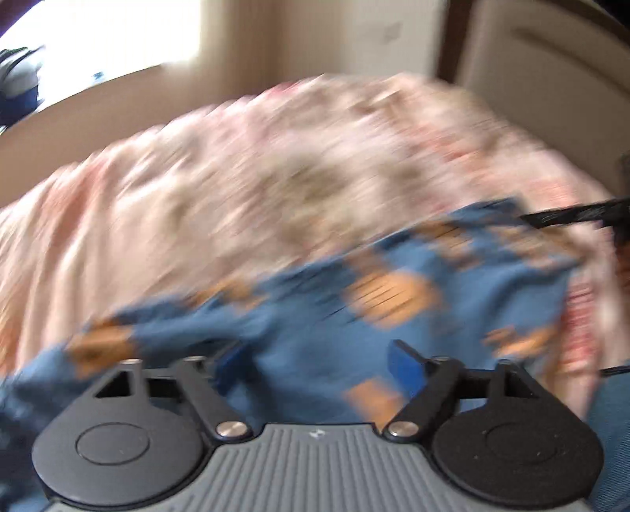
1. Compared with point x=192, y=80, is point x=377, y=193 farther from the camera?
no
2. Point x=223, y=362 — depth? Tell me briefly.
Looks like 108 millimeters.
3. Determine whether point x=319, y=169 or point x=258, y=360 is closer to the camera. Tell me briefly.
Point x=258, y=360, I think.
4. From point x=319, y=169, how far is point x=377, y=193? Tell me briefly.
69 millimeters or so.
5. Quick one: depth of point x=339, y=62? Tell me briefly.
1086 millimeters, roughly.
6. Please tell me the depth of point x=441, y=62 as seen from the camera. Answer in a sentence.
It's about 652 millimeters away.
7. need distance point x=192, y=80 to point x=339, y=62
Tell me briefly.
About 719 millimeters apart.
